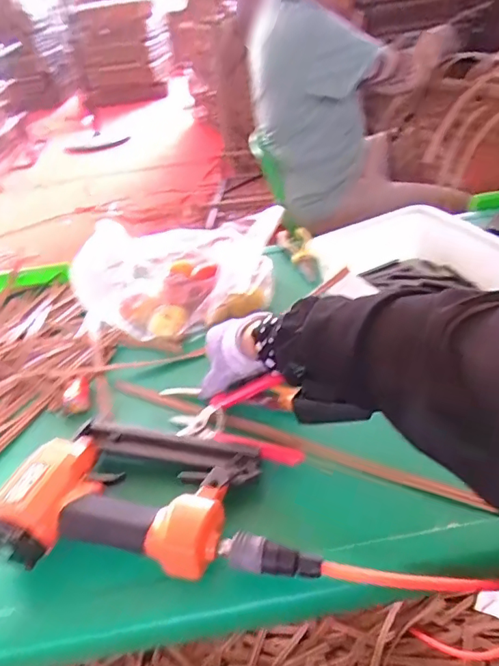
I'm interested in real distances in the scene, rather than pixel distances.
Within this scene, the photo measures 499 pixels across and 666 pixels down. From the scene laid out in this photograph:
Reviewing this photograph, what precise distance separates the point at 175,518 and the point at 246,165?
2.21m

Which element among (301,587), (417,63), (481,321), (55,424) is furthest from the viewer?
(417,63)

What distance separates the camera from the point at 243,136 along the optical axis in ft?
8.00

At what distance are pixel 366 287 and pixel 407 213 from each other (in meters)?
0.18

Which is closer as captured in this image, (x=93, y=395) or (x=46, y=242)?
(x=93, y=395)

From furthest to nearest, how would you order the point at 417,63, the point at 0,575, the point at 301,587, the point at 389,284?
the point at 417,63 > the point at 389,284 > the point at 0,575 > the point at 301,587

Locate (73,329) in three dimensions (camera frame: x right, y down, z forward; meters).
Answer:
(-0.259, -0.005, 0.748)

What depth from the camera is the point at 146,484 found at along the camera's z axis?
0.51 m

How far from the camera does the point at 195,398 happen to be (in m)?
0.59

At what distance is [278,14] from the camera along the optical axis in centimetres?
116.7

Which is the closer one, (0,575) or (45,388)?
(0,575)

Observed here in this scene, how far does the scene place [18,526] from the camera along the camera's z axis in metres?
0.42

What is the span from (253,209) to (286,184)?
2.348 feet

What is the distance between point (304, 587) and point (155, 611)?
12.5cm

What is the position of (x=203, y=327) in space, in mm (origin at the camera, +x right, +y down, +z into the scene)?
(-62, -7, 679)

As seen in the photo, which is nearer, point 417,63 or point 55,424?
point 55,424

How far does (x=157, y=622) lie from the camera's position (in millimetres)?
414

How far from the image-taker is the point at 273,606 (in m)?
0.41

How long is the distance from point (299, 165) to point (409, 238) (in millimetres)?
653

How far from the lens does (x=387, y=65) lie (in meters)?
1.03

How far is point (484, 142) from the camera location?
3.679 feet

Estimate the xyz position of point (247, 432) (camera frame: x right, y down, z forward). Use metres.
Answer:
(-0.003, 0.105, 0.538)

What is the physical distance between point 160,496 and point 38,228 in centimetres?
187.8
